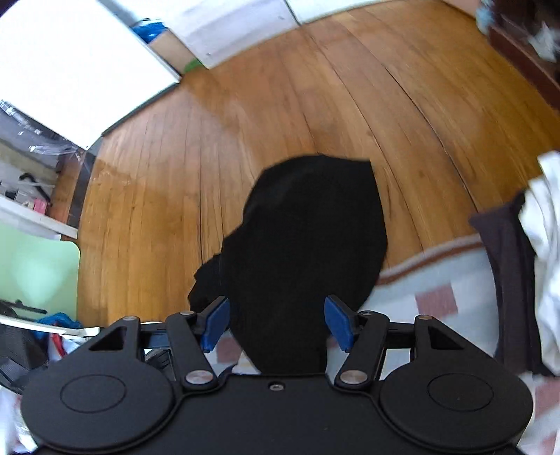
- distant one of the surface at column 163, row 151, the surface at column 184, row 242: the surface at column 163, row 151
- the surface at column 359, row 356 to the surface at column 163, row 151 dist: 95.4 cm
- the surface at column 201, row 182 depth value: 69.1 cm
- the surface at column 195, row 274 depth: 59.2 cm
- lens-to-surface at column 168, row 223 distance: 69.6 cm
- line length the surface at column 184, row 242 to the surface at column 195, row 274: 10.6 cm
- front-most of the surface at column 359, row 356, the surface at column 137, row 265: the surface at column 359, row 356
